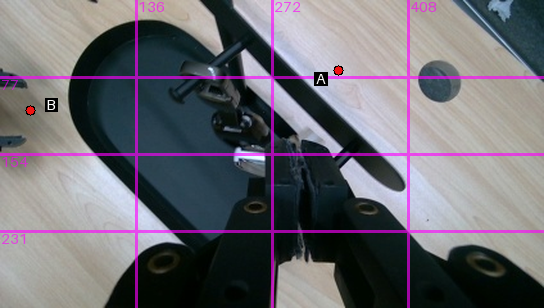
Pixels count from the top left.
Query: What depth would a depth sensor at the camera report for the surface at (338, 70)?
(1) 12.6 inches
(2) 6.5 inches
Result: 1
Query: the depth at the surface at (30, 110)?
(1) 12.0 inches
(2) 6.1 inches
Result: 1
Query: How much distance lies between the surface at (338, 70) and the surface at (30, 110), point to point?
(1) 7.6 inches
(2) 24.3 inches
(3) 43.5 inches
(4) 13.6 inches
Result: 4
